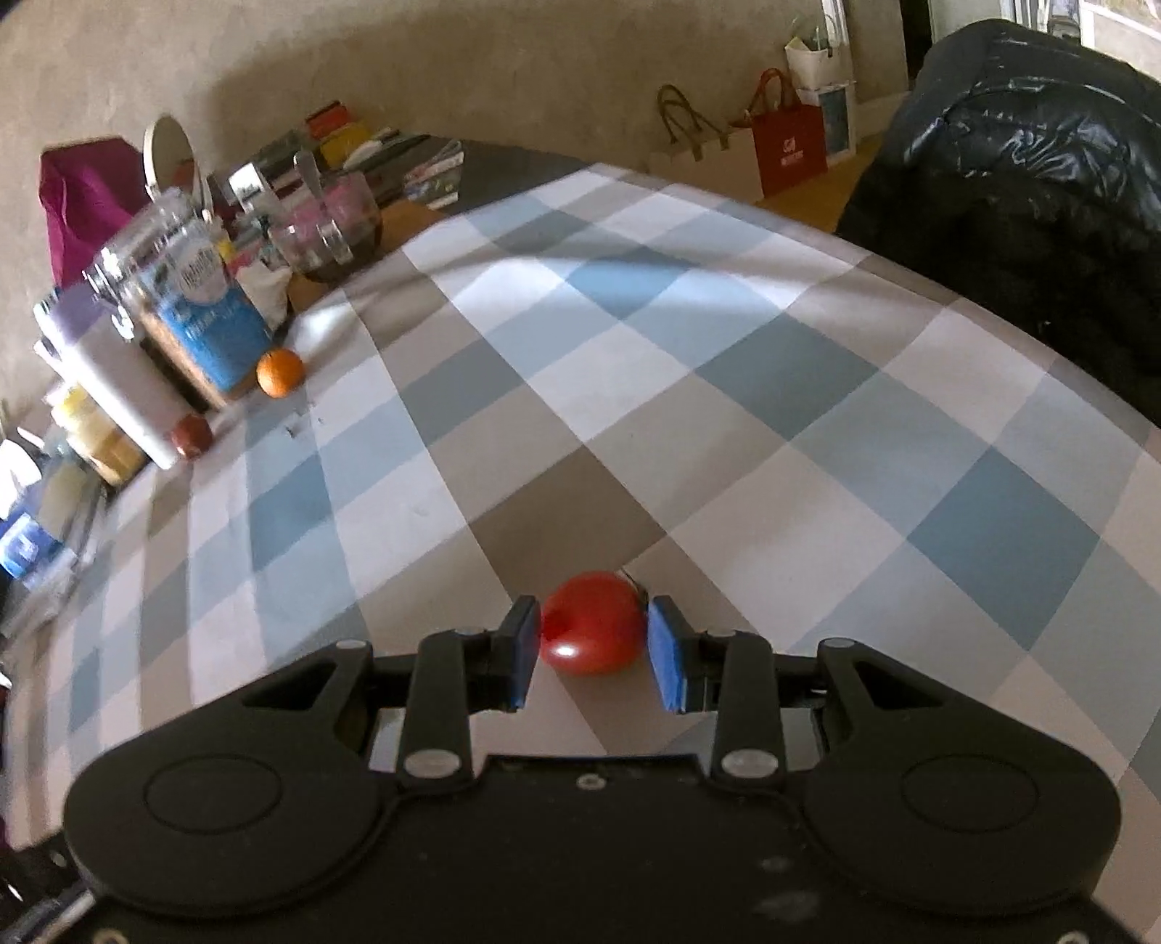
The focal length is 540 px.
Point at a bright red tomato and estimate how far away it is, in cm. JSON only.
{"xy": [592, 632], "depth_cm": 14.1}
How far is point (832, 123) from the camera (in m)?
1.669
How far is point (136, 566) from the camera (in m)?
0.305
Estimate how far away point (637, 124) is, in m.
1.502
